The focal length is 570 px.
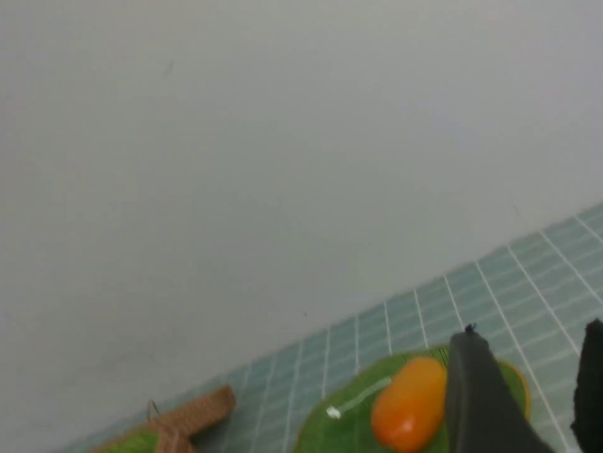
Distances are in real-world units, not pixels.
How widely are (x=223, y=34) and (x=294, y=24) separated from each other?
0.073 meters

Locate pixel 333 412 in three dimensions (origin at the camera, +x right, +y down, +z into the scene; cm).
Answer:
(2.9, 17.2, 52.4)

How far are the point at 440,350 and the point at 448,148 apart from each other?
0.220 meters

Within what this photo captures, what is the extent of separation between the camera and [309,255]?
0.681m

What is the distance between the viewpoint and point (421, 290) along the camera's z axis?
0.682 metres

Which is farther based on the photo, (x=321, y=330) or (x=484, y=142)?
(x=321, y=330)

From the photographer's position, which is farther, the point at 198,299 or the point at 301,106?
the point at 198,299

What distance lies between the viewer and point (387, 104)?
60.6cm

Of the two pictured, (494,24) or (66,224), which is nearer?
(494,24)

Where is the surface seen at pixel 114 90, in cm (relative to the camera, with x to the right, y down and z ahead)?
(-19.6, -14.2, 60.5)

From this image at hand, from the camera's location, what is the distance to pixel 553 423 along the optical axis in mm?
417

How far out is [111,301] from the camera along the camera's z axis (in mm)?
711

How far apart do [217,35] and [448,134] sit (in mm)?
264

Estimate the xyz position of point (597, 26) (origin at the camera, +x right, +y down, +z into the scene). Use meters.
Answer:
(0.297, -0.201, 0.574)

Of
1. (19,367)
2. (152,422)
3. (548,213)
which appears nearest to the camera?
(152,422)

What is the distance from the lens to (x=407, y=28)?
0.575 meters

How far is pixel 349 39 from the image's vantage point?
0.579 m

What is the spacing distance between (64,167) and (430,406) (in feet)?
1.512

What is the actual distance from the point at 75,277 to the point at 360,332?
351 millimetres

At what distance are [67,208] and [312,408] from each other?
35.6cm

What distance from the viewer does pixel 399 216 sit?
25.93 inches

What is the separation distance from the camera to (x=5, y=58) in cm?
59.4

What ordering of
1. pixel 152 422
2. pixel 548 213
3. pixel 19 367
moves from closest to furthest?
pixel 152 422 < pixel 548 213 < pixel 19 367
